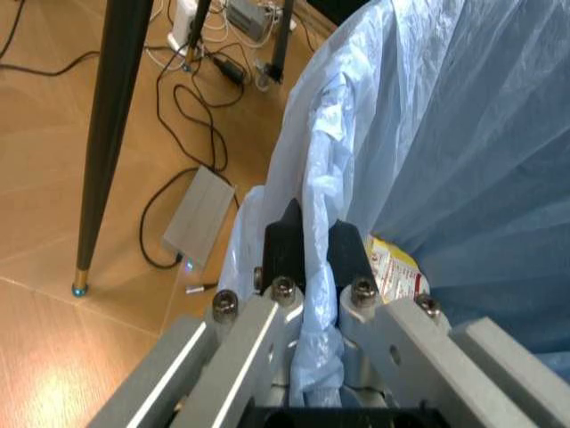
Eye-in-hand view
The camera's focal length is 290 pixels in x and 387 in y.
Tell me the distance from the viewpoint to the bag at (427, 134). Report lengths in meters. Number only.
0.193

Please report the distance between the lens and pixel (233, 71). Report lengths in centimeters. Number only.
127.4

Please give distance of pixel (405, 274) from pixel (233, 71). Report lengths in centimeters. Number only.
120.2

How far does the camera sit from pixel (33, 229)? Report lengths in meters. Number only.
0.711

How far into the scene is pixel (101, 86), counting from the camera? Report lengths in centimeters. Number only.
38.6

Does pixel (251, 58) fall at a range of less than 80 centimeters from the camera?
Nope.

